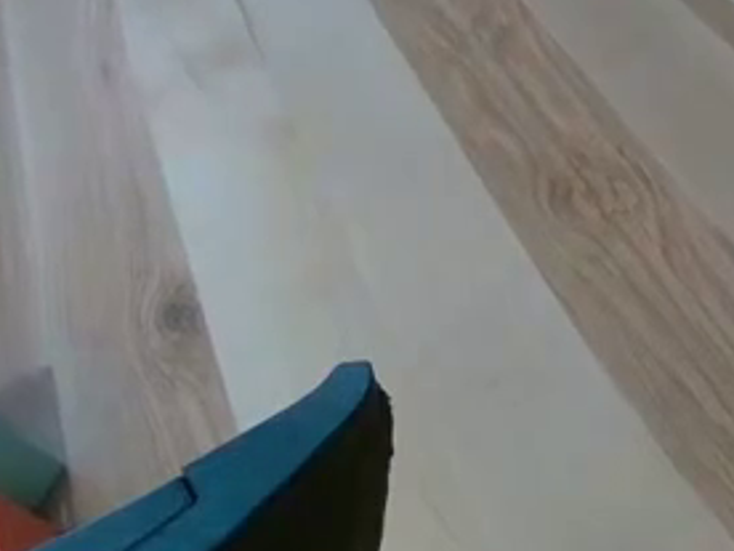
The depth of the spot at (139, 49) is 0.349 m.
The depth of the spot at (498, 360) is 0.220 m.
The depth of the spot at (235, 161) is 0.295 m.
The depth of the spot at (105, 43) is 0.358 m.
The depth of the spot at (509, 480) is 0.201 m.
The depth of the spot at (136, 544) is 0.068 m.
